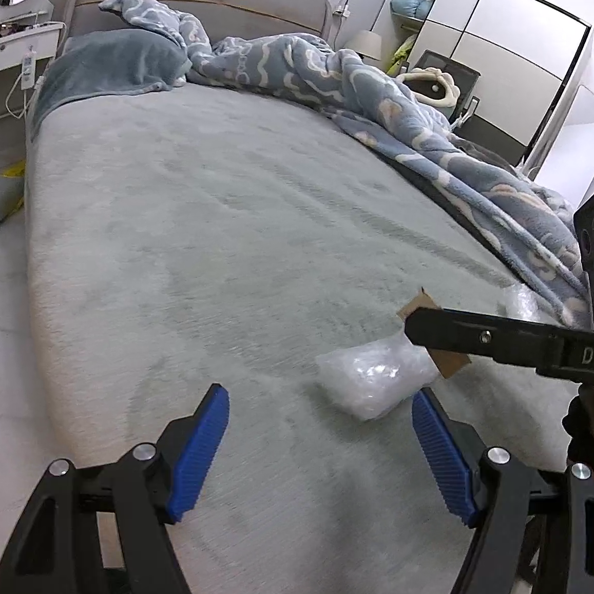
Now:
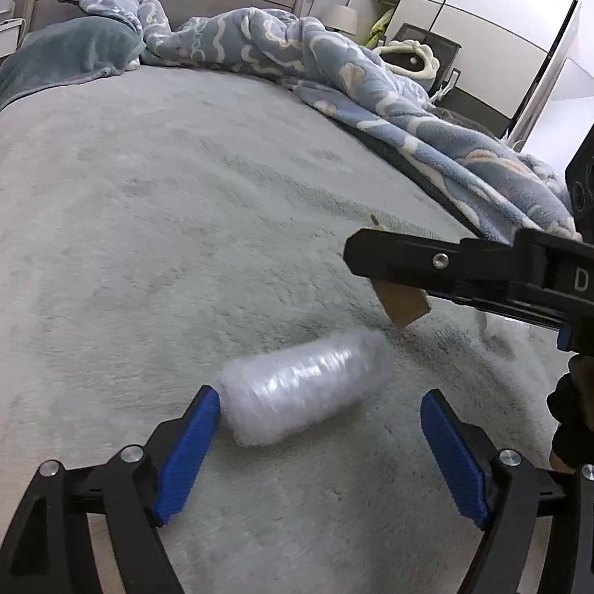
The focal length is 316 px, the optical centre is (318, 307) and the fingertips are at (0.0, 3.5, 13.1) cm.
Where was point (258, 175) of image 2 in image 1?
[329, 200]
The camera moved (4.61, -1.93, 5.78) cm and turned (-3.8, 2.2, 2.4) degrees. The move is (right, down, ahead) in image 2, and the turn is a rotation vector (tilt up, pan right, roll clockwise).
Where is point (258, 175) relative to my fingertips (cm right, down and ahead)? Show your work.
In image 1: (329, 200)
Lens distortion: too large to triangulate
Depth by eye ≈ 25.4 cm
Right of the camera ≈ -5.2 cm
Down from the camera ≈ -11.5 cm
Offset = (right, down, depth) - fingertips = (-5.2, -11.5, 25.4) - (0.0, 3.5, 13.1) = (-5.2, -15.0, 12.3) cm
Between the fingers? no
